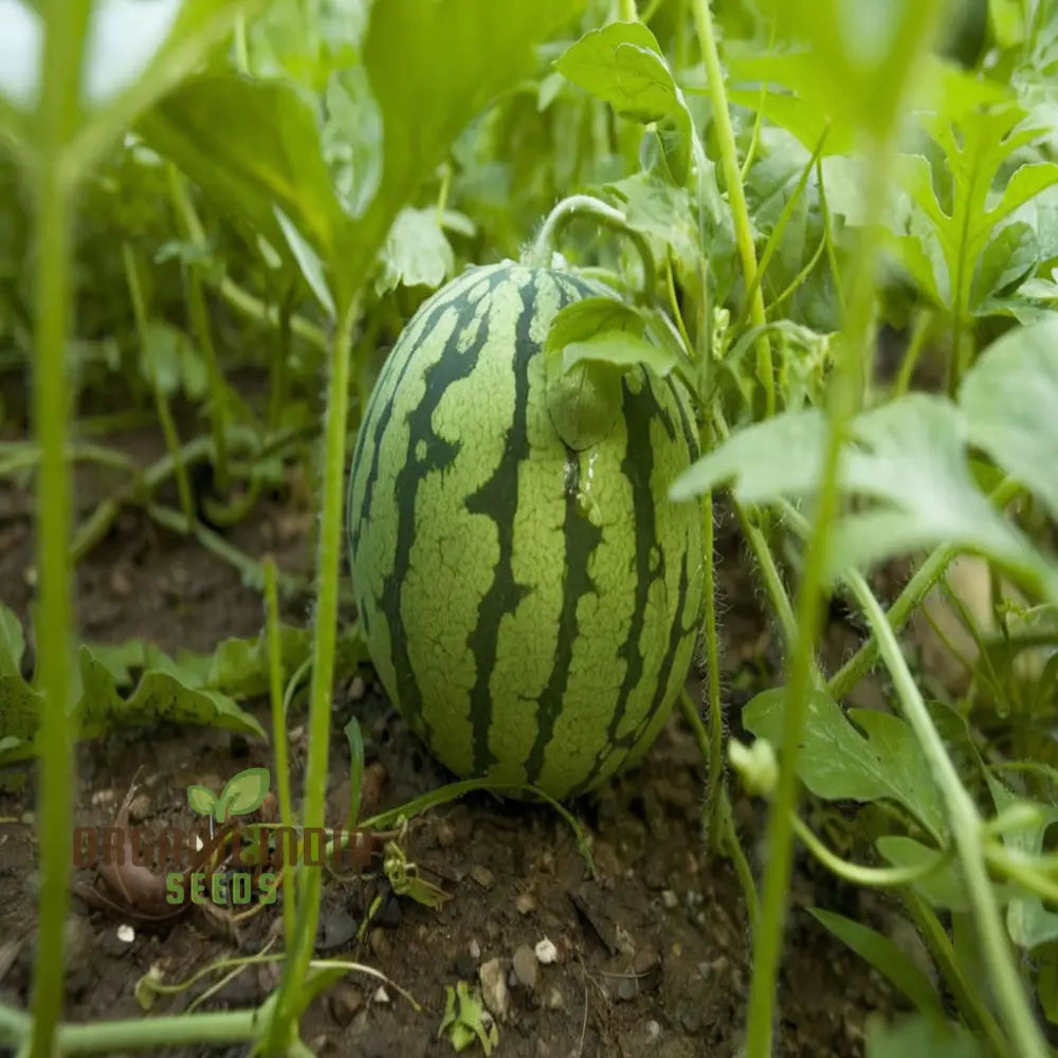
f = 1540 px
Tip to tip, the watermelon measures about 19.7 cm.
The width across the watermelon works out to 13.0 cm.
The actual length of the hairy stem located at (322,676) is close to 21.6 cm.
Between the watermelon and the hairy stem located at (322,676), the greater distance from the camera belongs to the watermelon.
